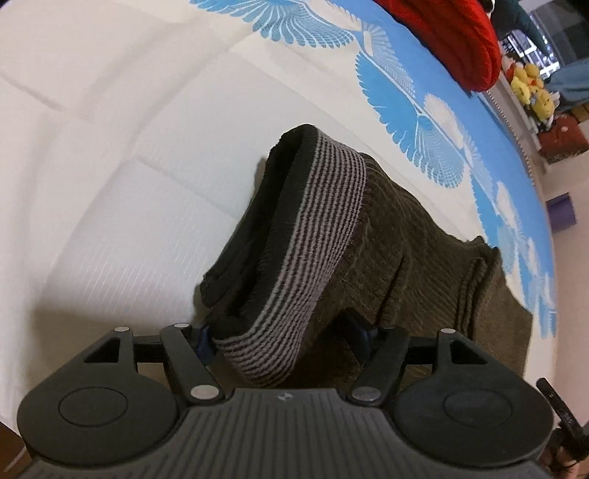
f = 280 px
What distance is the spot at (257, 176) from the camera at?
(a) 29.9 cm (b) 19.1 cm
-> b
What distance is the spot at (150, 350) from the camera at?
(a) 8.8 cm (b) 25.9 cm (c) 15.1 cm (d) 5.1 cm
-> a
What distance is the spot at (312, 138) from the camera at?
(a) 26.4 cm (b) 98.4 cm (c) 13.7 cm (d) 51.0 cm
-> c
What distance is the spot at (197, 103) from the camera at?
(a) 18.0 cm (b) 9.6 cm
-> a
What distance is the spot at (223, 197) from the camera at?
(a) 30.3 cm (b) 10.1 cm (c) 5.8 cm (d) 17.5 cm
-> d
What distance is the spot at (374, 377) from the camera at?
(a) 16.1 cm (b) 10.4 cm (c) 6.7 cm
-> c
